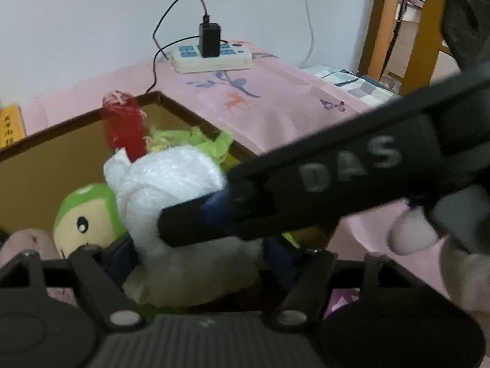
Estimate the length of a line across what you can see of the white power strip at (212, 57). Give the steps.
Real span ~ 17.3 cm
Endpoints: (169, 60), (251, 55)
Span in the image = sqrt((251 - 169)**2 + (60 - 55)**2) = 82 px
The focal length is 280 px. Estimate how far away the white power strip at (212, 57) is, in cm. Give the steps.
Distance from the camera = focal length * real span / span in the image = 280 * 17.3 / 82 = 59.1 cm
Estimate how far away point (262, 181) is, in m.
0.065
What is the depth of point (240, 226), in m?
0.071
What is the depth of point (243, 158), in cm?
20.1
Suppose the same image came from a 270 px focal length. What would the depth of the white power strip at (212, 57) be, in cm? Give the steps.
Distance from the camera = focal length * real span / span in the image = 270 * 17.3 / 82 = 57.0 cm
